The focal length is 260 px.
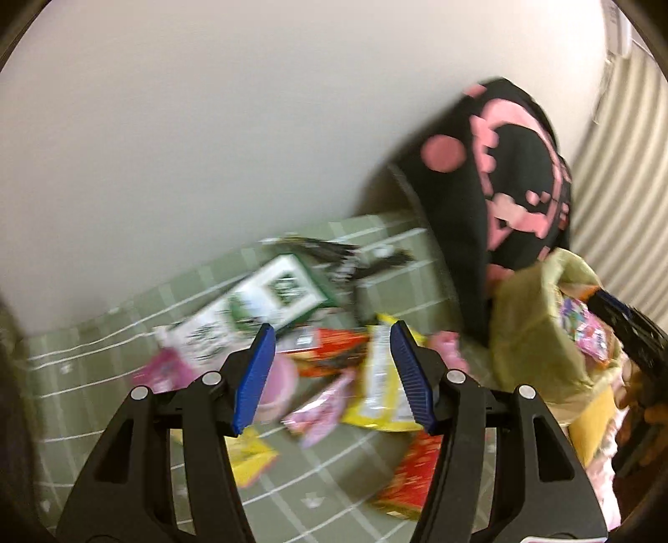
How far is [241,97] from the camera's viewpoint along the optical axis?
0.482 feet

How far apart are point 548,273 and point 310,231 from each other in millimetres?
307

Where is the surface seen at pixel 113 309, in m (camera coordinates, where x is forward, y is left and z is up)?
(0.197, 0.229, -0.044)

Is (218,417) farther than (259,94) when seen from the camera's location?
No

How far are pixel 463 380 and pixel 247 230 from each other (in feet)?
0.735

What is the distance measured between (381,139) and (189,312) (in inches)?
10.43

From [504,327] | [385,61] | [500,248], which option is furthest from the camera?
[500,248]

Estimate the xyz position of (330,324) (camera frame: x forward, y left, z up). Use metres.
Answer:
(0.217, 0.000, -0.048)

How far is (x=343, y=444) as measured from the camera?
191 mm

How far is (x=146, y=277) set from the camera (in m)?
0.205

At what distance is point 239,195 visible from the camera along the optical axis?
20.9cm

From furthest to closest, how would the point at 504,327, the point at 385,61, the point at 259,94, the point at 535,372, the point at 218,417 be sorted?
1. the point at 504,327
2. the point at 535,372
3. the point at 385,61
4. the point at 259,94
5. the point at 218,417

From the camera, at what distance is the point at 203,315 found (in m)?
0.200

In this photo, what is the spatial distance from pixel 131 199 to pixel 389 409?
0.914 ft

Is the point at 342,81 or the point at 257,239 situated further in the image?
the point at 257,239

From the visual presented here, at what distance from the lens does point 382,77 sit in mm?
186

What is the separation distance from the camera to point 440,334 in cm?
27.4

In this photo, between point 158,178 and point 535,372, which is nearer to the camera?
point 158,178

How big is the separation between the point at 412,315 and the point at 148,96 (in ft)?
1.046

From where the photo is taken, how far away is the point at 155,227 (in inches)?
7.11

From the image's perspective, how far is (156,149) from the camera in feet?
0.454

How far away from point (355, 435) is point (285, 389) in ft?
0.321

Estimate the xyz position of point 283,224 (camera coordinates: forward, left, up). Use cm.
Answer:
(26.1, 4.9, 4.5)
